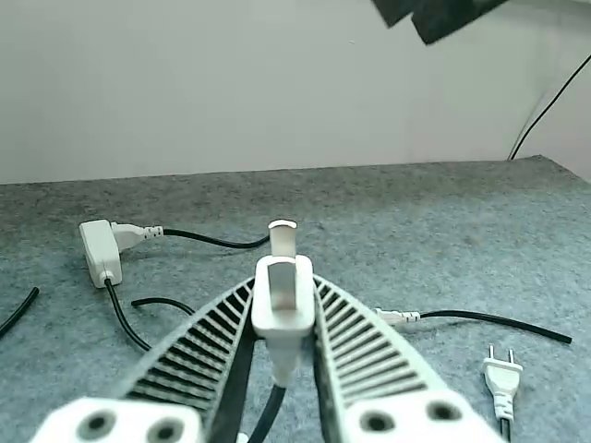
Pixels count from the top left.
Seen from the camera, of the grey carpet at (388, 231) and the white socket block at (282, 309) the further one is the grey carpet.
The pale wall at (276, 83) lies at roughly 0.47 m from the camera.
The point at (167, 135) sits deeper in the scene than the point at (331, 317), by 0.35 m.
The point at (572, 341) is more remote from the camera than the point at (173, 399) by 0.25 m.
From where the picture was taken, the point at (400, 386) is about 0.09 m away.
